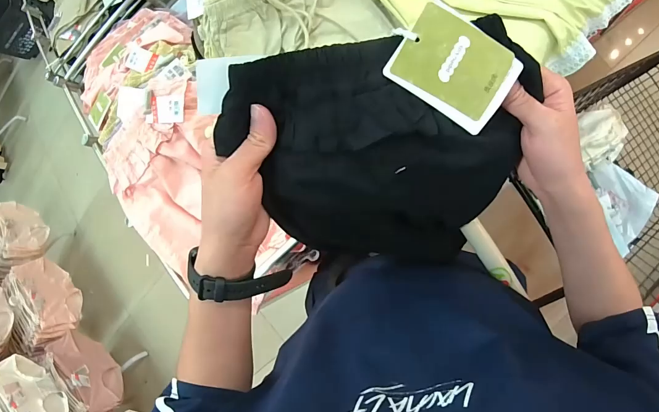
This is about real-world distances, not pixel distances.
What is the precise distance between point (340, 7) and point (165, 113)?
359 mm

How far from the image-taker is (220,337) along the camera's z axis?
0.33 meters

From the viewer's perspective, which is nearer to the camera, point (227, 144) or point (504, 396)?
point (504, 396)

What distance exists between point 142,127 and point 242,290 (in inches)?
17.41

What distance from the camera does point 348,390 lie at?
251 millimetres

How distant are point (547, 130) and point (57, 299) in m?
1.80

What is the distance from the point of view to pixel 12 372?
842 mm

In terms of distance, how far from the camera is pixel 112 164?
622 mm

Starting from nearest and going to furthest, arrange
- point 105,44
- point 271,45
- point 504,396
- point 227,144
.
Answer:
point 504,396, point 227,144, point 271,45, point 105,44

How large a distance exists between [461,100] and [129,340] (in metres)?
2.03

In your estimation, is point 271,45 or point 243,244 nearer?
point 243,244

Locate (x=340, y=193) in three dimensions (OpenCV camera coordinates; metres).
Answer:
(0.008, -0.009, 0.283)

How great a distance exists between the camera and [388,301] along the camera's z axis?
15.27 inches

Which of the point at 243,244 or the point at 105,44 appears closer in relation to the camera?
the point at 243,244

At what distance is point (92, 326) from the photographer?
73.17 inches

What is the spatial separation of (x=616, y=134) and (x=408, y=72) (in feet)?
2.86

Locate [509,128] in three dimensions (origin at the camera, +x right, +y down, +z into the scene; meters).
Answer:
(0.128, -0.059, 0.250)

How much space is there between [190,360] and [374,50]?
1.046 feet

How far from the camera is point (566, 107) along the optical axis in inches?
9.19

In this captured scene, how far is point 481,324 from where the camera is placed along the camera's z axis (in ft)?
1.07

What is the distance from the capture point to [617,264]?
11.13 inches

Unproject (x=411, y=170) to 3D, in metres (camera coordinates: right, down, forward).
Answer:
(0.057, -0.025, 0.259)

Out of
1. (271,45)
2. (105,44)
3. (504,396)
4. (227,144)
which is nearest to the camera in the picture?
(504,396)
